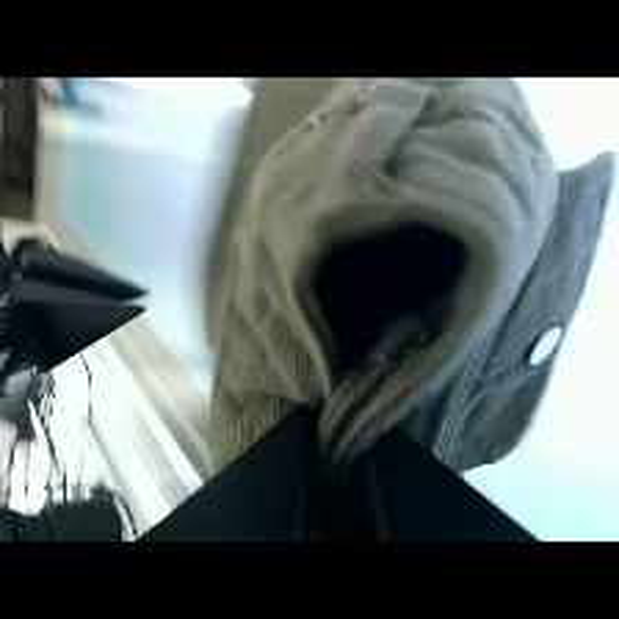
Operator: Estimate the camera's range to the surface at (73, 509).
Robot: 29.8 inches.
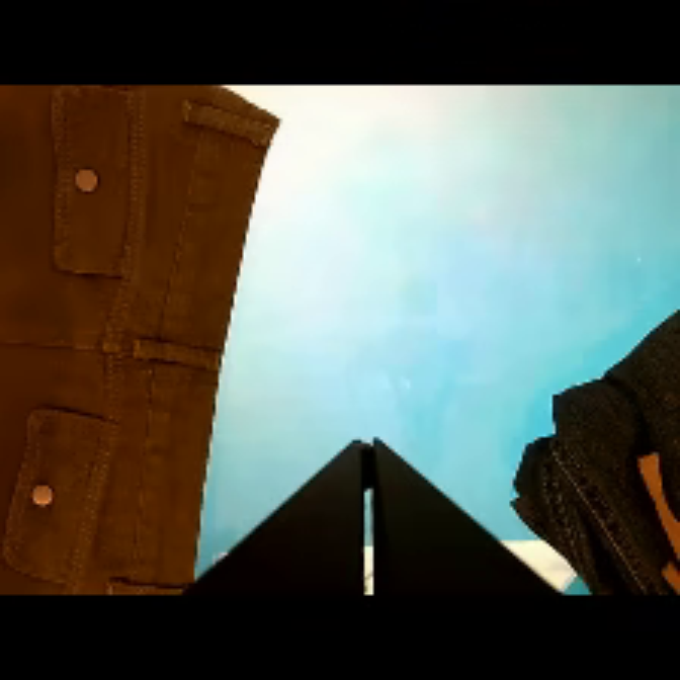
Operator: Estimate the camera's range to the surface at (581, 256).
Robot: 18.7 inches.
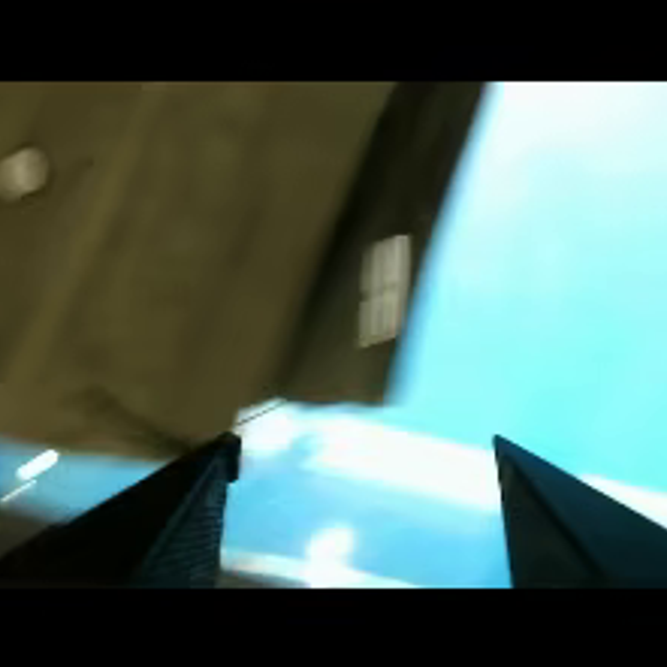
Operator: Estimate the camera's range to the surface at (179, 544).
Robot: 5.0 inches.
